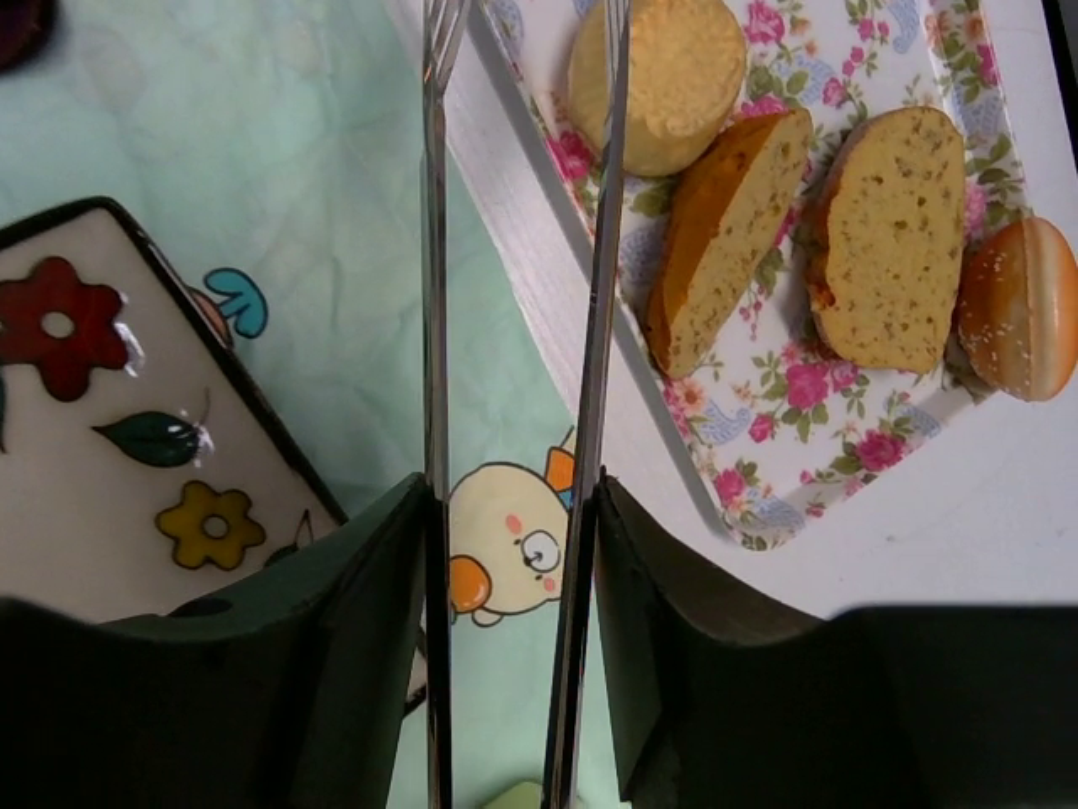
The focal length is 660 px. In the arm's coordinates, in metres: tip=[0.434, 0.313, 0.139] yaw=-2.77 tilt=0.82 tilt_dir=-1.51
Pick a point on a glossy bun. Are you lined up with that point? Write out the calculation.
Glossy bun: pixel (1018, 304)
Going straight down, the gripper lands at: (430, 423)
Gap right in the picture ≈ 0.255 m
Gap up in the picture ≈ 0.051 m
Picture right, in the arm's axes = (cos(yaw), sin(yaw)) = (cos(-2.77), sin(-2.77)) = (-0.932, -0.363)
Picture up, in the arm's axes = (-sin(yaw), cos(yaw)) = (0.363, -0.932)
Move = gap right × picture right + gap up × picture up = 0.255 × (-0.932, -0.363) + 0.051 × (0.363, -0.932) = (-0.219, -0.140) m
Goal = tip + move = (0.434, 0.313) + (-0.219, -0.140) = (0.215, 0.173) m
Length of the move = √((-0.219)² + (-0.140)²) = 0.260 m
Lined up (within 0.02 m)? 0.260 ≥ 0.02, so no
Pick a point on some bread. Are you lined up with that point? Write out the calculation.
Bread: pixel (666, 76)
Going straight down, the gripper lands at: (430, 423)
Gap right in the picture ≈ 0.075 m
Gap up in the picture ≈ 0.123 m
Picture right, in the arm's axes = (cos(yaw), sin(yaw)) = (cos(-2.77), sin(-2.77)) = (-0.932, -0.363)
Picture up, in the arm's axes = (-sin(yaw), cos(yaw)) = (0.363, -0.932)
Move = gap right × picture right + gap up × picture up = 0.075 × (-0.932, -0.363) + 0.123 × (0.363, -0.932) = (-0.025, -0.142) m
Goal = tip + move = (0.434, 0.313) + (-0.025, -0.142) = (0.409, 0.171) m
Length of the move = √((-0.025)² + (-0.142)²) = 0.144 m
Lined up (within 0.02 m)? 0.144 ≥ 0.02, so no
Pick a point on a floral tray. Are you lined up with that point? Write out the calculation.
Floral tray: pixel (809, 396)
Going straight down, the gripper lands at: (430, 423)
Gap right in the picture ≈ 0.179 m
Gap up in the picture ≈ 0.008 m
Picture right, in the arm's axes = (cos(yaw), sin(yaw)) = (cos(-2.77), sin(-2.77)) = (-0.932, -0.363)
Picture up, in the arm's axes = (-sin(yaw), cos(yaw)) = (0.363, -0.932)
Move = gap right × picture right + gap up × picture up = 0.179 × (-0.932, -0.363) + 0.008 × (0.363, -0.932) = (-0.164, -0.072) m
Goal = tip + move = (0.434, 0.313) + (-0.164, -0.072) = (0.270, 0.241) m
Length of the move = √((-0.164)² + (-0.072)²) = 0.179 m
Lined up (within 0.02 m)? 0.179 ≥ 0.02, so no
